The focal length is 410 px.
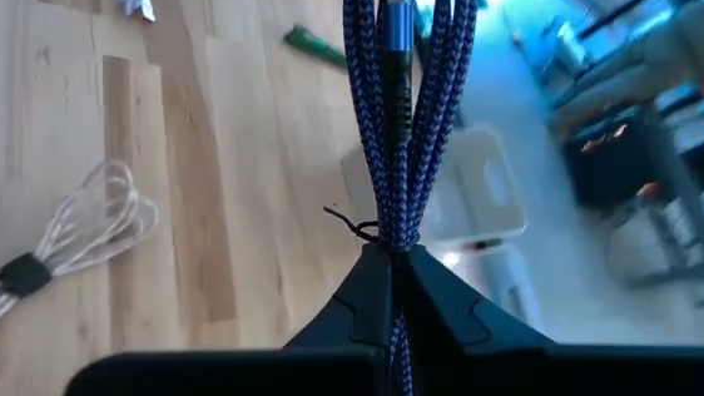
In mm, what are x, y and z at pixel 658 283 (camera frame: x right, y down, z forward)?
(2174, 609, 2808)

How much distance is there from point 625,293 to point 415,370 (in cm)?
309.0

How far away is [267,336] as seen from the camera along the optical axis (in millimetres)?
339

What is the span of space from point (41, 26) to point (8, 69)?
0.048 m

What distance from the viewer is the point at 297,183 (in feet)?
1.339

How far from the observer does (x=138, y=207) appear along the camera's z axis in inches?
12.44

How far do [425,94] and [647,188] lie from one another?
2795 mm

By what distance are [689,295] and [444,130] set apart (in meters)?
3.803

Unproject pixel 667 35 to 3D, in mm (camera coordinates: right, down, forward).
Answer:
(1815, -935, 2249)

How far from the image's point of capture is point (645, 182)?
7.506ft

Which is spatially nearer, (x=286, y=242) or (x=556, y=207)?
(x=286, y=242)

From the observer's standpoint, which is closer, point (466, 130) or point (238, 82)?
point (238, 82)

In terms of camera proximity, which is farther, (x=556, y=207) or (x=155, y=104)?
(x=556, y=207)

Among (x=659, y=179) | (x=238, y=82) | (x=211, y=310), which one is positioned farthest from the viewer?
(x=659, y=179)

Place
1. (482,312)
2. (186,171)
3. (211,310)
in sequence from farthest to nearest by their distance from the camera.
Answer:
(186,171)
(211,310)
(482,312)

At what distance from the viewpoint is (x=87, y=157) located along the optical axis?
0.307m

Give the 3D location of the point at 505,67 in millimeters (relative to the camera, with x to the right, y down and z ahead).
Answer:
(1056, -901, 2736)

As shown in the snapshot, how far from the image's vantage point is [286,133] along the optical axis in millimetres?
421

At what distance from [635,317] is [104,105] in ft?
10.165

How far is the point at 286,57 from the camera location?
0.458 metres

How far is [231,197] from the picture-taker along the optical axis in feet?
1.191

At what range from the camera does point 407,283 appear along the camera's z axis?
8.6cm

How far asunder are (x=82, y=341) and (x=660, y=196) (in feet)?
9.464
